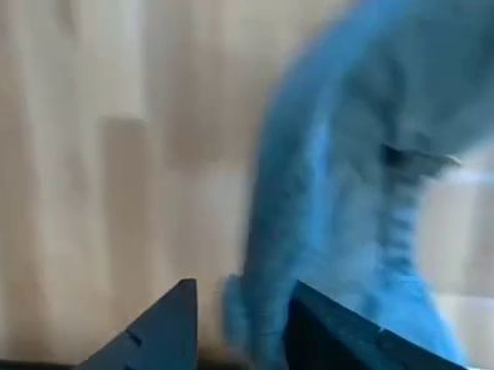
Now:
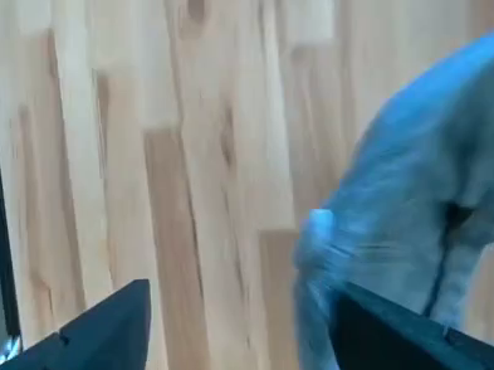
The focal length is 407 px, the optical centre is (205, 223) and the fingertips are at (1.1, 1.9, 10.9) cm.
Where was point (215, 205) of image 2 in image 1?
[49, 79]
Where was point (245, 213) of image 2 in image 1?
[86, 95]
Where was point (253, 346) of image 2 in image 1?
[93, 249]
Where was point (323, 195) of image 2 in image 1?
[183, 82]
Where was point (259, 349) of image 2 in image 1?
[100, 252]
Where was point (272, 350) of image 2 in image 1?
[113, 256]
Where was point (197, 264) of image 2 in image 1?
[30, 151]
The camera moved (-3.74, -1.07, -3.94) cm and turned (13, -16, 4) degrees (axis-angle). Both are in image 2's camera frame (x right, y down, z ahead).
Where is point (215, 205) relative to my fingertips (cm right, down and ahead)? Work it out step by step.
In image 1: (49, 79)
Lens distortion: small
Corrected for the turn = (49, 79) rotated by (-13, 16, -4) degrees = (169, 189)
Disparity in x = 169 - 215 = -46 px
Pixels from centre = 169 - 205 = -36 px
Depth = (focal length * move right - pixels from centre * move ahead) / disparity = (407 * (-3.74) - (-36) * (-3.94)) / (-46) = (-1522.18 - 141.84) / (-46) = -1664.02 / (-46) = 36.2 cm
Right of the camera = (x - centre x) * depth / focal length = (215 - 205) * 36.2 / 407 = 0.9 cm
Down from the camera = (y - centre y) * depth / focal length = (205 - 223) * 36.2 / 407 = -1.6 cm
Offset = (right, down, depth) - fingertips = (0.9, -1.6, 36.2) - (1.1, 1.9, 10.9) = (-0.2, -3.5, 25.3) cm
Between the fingers? no
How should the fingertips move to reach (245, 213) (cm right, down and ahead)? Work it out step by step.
In image 1: (86, 95)
Lens distortion: small
Corrected for the turn = (86, 95) rotated by (-13, 16, -4) degrees = (201, 199)
Disparity in x = 201 - 245 = -44 px
Pixels from centre = 201 - 205 = -4 px
Depth = (focal length * move right - pixels from centre * move ahead) / disparity = (407 * (-3.74) - (-4) * (-3.94)) / (-44) = (-1522.18 - 15.76) / (-44) = -1537.94 / (-44) = 35.0 cm
Right of the camera = (x - centre x) * depth / focal length = (245 - 205) * 35.0 / 407 = 3.4 cm
Down from the camera = (y - centre y) * depth / focal length = (213 - 223) * 35.0 / 407 = -0.9 cm
Offset = (right, down, depth) - fingertips = (3.4, -0.9, 35.0) - (1.1, 1.9, 10.9) = (2.3, -2.8, 24.1) cm
Between the fingers? no
